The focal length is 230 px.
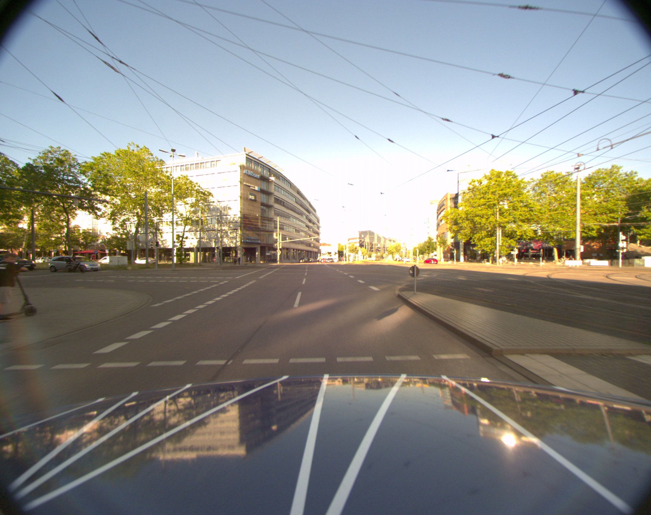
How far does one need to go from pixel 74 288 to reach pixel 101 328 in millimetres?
11159

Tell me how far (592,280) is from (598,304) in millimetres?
11232

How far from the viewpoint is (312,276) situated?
17.8m

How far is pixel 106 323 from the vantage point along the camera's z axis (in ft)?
20.3

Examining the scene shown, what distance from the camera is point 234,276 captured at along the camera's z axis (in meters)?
19.2

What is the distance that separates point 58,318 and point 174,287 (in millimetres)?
6625

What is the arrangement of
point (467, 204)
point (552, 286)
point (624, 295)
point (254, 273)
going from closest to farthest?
point (624, 295)
point (552, 286)
point (254, 273)
point (467, 204)

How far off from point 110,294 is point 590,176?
254 feet

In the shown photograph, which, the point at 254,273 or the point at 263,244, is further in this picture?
the point at 263,244

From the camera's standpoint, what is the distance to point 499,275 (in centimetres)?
1921

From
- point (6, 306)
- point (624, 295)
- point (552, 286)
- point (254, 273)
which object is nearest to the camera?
point (6, 306)

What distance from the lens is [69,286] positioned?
13602mm

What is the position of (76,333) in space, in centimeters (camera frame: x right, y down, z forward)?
(-593, 172, 542)

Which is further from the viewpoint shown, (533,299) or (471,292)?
(471,292)

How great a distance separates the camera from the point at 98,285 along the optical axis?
1397cm

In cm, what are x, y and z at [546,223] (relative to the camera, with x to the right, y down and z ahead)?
(4985, -824, 5189)

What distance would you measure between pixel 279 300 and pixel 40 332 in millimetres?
6056

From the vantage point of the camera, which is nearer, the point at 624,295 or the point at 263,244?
the point at 624,295

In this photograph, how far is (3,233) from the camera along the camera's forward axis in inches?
2084

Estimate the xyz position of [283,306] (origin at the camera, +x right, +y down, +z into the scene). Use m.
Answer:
(-1.48, 1.58, 7.80)

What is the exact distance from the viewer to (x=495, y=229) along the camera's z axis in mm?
56446

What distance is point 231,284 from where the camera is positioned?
14207 mm

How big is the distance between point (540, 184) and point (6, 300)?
7152cm
